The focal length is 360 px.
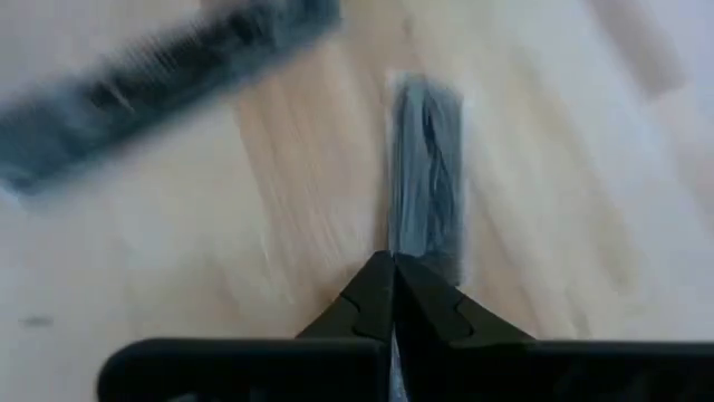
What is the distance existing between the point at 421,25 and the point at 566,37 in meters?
0.072

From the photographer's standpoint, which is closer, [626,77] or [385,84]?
[385,84]

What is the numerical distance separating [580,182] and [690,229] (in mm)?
54

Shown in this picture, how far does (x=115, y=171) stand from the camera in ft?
0.370

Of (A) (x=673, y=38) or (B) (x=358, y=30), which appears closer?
(B) (x=358, y=30)

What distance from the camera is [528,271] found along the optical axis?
0.435ft

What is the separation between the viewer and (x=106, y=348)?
100mm

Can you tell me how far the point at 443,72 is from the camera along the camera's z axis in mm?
148

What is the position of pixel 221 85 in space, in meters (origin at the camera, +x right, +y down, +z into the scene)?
(-0.048, -0.041, 0.127)

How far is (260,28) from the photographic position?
0.441 feet

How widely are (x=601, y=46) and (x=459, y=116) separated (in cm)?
9.1

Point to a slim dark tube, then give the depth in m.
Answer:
(425, 168), 0.133 m

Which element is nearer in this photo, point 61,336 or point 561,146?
point 61,336

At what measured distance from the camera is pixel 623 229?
14.6 centimetres

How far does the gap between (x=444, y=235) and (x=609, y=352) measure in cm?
9.3

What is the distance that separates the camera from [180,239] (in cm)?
11.2

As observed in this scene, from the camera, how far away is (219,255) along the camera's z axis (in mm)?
113

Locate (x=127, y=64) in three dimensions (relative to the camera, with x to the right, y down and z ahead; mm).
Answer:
(-78, -47, 122)
